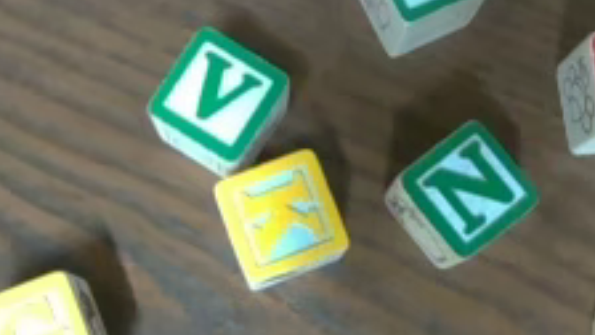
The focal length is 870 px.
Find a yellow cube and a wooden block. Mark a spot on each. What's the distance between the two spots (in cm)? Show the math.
Yellow cube: at (285, 229), depth: about 23.7 cm
Wooden block: at (38, 331), depth: about 23.3 cm
Offset in the image plane: about 7.2 cm
Depth offset = 23.7 - 23.3 = 0.4 cm
Straight-line distance = sqrt(offset in the image plane^2 + depth offset^2) = sqrt(7.2^2 + 0.4^2) = 7.2 cm
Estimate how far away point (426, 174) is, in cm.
24.0
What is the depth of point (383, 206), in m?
0.269
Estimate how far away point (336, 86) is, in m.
0.274
